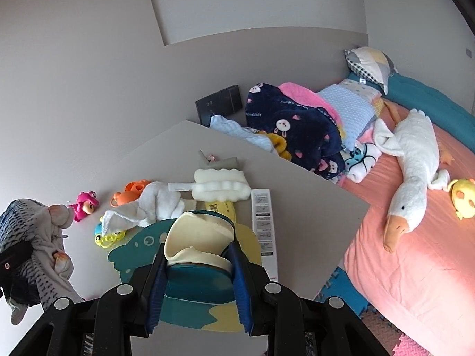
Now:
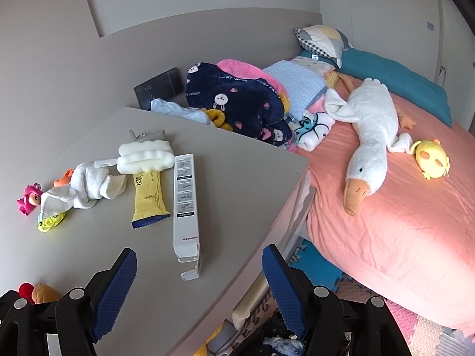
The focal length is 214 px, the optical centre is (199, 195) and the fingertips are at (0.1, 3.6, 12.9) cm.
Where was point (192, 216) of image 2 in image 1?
[271, 256]
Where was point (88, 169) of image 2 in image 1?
[161, 191]
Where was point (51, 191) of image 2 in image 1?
[117, 209]
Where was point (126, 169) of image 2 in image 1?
[202, 196]
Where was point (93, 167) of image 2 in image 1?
[167, 190]
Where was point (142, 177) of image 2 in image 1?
[216, 206]
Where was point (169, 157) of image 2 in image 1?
[246, 189]
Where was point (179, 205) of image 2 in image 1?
[259, 243]
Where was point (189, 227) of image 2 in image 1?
[269, 267]
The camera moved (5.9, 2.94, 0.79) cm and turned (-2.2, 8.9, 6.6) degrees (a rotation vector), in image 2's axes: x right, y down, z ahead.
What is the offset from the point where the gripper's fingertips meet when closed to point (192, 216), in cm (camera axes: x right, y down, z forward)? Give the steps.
In image 1: (271, 256)
Lens distortion: too large to triangulate
Estimated depth: about 22.4 cm
Right of the camera = (x - centre x) * depth / focal length = (192 - 199) * 22.4 / 214 = -0.7 cm
Down from the camera = (y - centre y) * depth / focal length = (216 - 195) * 22.4 / 214 = 2.2 cm
Offset = (right, down, depth) - fingertips = (-0.7, 2.2, 22.4) - (0.1, 3.6, 12.9) = (-0.8, -1.4, 9.5) cm
Is that point where the fingertips would close? no
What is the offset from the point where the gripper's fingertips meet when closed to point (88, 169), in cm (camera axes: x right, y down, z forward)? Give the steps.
In image 1: (161, 191)
Lens distortion: too large to triangulate
Estimated depth: about 26.9 cm
Right of the camera: about -15.6 cm
Down from the camera: about -3.7 cm
Offset = (right, down, depth) - fingertips = (-15.6, -3.7, 26.9) - (0.1, 3.6, 12.9) = (-15.7, -7.3, 14.0) cm
Is that point where the fingertips would close? no
